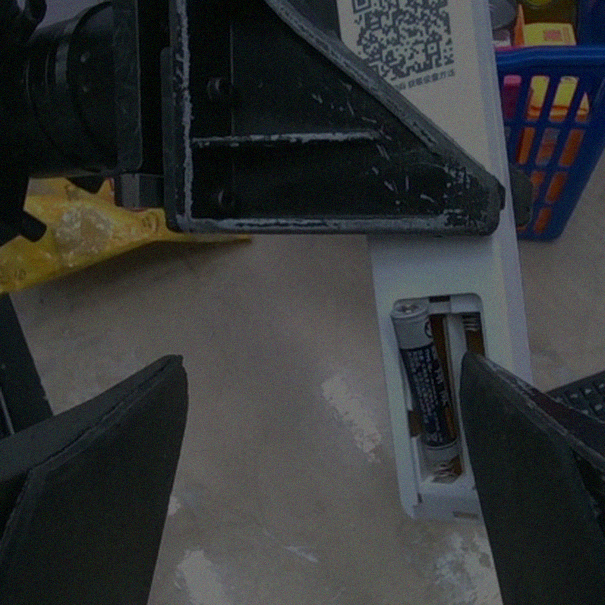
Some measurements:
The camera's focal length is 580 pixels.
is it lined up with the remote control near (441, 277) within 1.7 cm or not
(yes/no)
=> No.
